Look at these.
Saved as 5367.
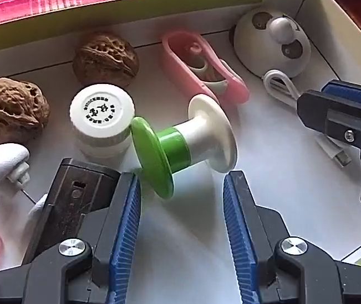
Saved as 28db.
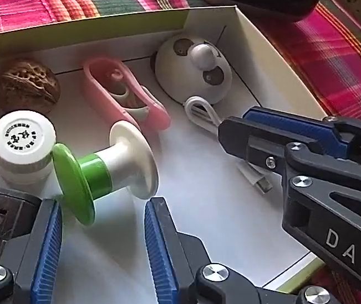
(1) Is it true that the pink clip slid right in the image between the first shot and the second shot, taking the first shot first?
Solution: no
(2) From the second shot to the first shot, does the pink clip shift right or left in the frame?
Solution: right
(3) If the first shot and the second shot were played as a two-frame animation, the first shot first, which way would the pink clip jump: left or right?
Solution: left
